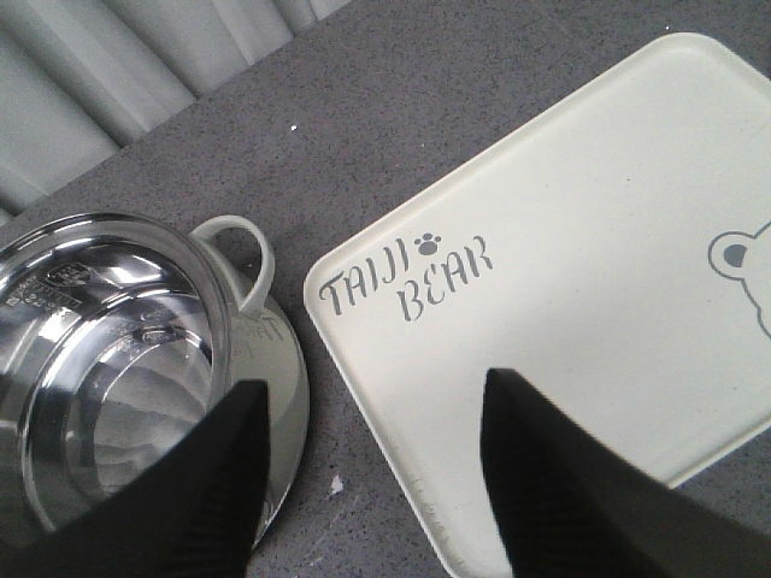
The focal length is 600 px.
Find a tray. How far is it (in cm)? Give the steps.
Pixel: (590, 258)
Edges: (494, 145), (699, 470)
Size in pixels = √((699 − 494)² + (470 − 145)²) = 384 px
Actual size ≈ 26.8 cm
Depth = focal length × actual size ÷ size in pixels = 600 × 26.8 ÷ 384 = 41.9 cm
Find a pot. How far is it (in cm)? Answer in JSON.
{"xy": [133, 325], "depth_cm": 45.9}
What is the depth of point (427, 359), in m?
0.431
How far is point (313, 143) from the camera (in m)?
0.553
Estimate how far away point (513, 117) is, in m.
0.499
